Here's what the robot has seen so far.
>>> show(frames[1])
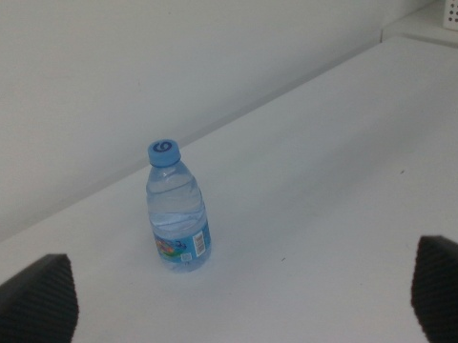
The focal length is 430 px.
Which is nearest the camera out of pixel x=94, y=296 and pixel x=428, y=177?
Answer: pixel x=94, y=296
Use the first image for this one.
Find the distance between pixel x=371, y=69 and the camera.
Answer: ~87.5 cm
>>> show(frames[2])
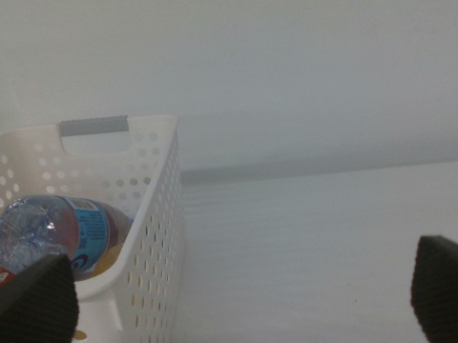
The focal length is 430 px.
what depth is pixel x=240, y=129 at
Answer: ~61.0 cm
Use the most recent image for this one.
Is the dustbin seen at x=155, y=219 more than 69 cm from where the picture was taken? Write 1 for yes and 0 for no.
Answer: 0
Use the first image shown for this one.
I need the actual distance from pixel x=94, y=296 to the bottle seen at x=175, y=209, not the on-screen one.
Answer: ~16.1 cm
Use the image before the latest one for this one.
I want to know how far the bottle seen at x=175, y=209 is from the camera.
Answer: ~45.9 cm
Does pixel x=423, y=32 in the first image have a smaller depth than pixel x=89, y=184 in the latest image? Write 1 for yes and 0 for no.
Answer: 0
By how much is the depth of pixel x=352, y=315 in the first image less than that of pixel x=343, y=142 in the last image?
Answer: 16.7 cm
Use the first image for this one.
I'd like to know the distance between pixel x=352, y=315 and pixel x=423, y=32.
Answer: ~79.7 cm
